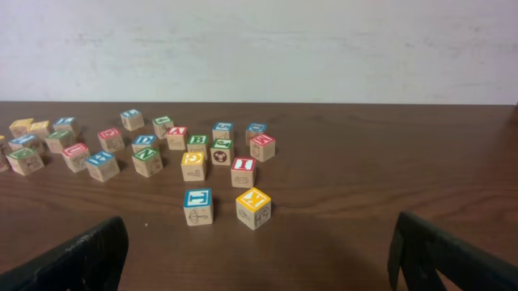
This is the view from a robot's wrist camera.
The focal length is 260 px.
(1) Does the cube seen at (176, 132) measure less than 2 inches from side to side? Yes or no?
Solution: Yes.
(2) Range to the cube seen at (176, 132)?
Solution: That's 17.4 inches.
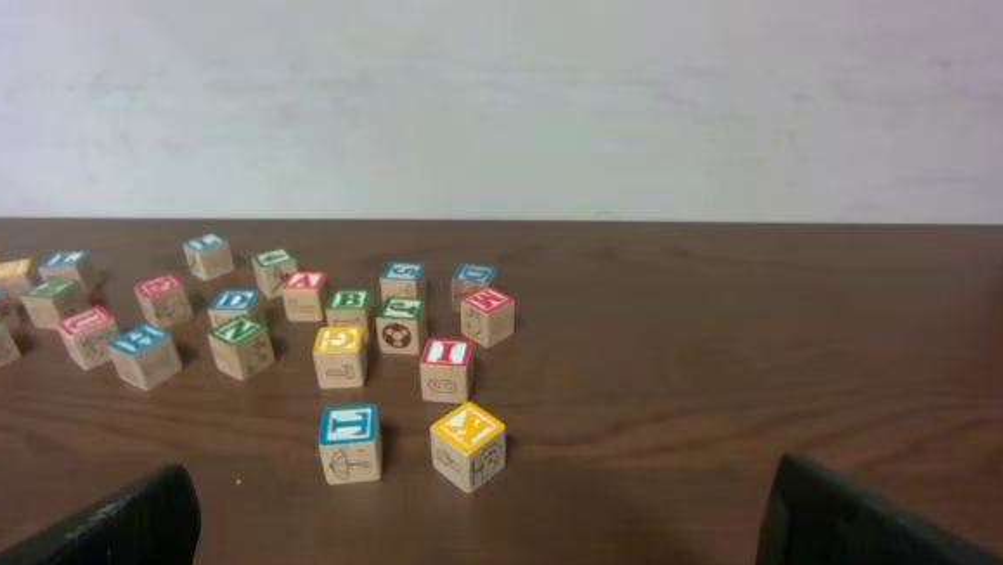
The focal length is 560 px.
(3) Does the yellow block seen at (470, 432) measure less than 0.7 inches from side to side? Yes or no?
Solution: No.
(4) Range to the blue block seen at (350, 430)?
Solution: That's 12.0 inches.
